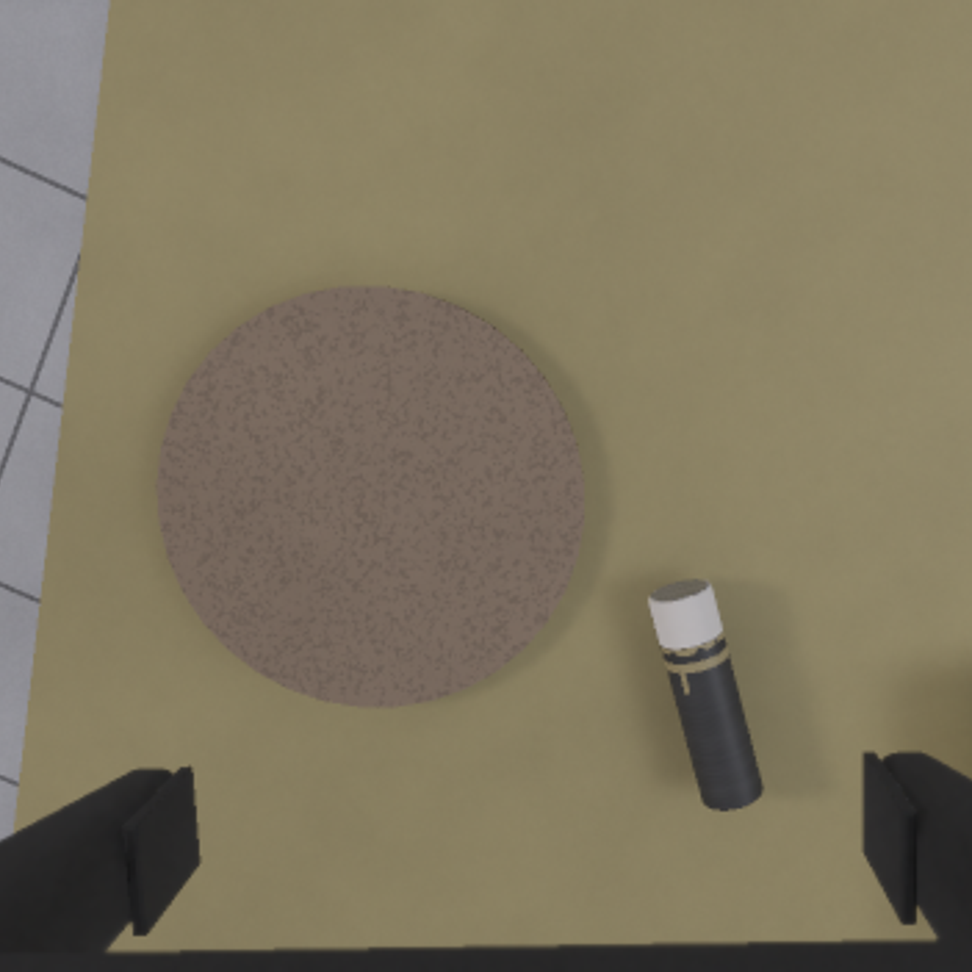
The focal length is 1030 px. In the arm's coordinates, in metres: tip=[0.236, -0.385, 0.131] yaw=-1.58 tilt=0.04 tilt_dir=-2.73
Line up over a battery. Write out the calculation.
Battery: at (707, 693)
Spot straight below the gripper: (545, 595)
Offset right in the image ≈ 0.035 m
Offset up in the image ≈ -0.020 m
Image right, in the arm's axes = (cos(yaw), sin(yaw)) = (cos(-1.58), sin(-1.58)) = (-0.009, -1.000)
Image up, in the arm's axes = (-sin(yaw), cos(yaw)) = (1.000, -0.009)
Move = offset right × image right + offset up × image up = 0.035 × (-0.009, -1.000) + (-0.020) × (1.000, -0.009) = (-0.020, -0.035) m
Goal = tip + move = (0.236, -0.385) + (-0.020, -0.035) = (0.216, -0.420) m
Length of the move = √((-0.020)² + (-0.035)²) = 0.040 m
Lined up already (within 0.02 m)? 0.040 ≥ 0.02, so no
